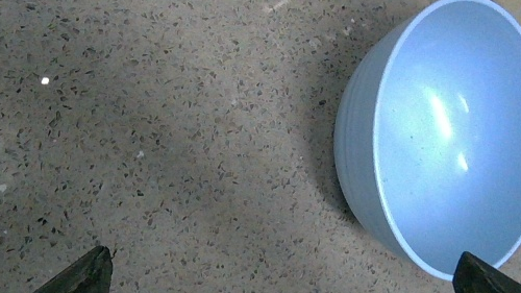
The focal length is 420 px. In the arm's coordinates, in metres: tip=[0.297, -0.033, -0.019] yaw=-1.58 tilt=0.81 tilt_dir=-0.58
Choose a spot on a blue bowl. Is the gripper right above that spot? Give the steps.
Blue bowl: at (442, 130)
Spot straight below the gripper: (161, 253)
Gap right in the picture ≈ 0.168 m
Gap up in the picture ≈ 0.076 m
Picture right, in the arm's axes = (cos(yaw), sin(yaw)) = (cos(-1.58), sin(-1.58)) = (-0.009, -1.000)
Picture up, in the arm's axes = (-sin(yaw), cos(yaw)) = (1.000, -0.009)
Move = gap right × picture right + gap up × picture up = 0.168 × (-0.009, -1.000) + 0.076 × (1.000, -0.009) = (0.074, -0.169) m
Goal = tip + move = (0.297, -0.033) + (0.074, -0.169) = (0.371, -0.202) m
Distance to move = √(0.074² + (-0.169)²) = 0.184 m
Lined up (within 0.02 m)? 0.184 ≥ 0.02, so no
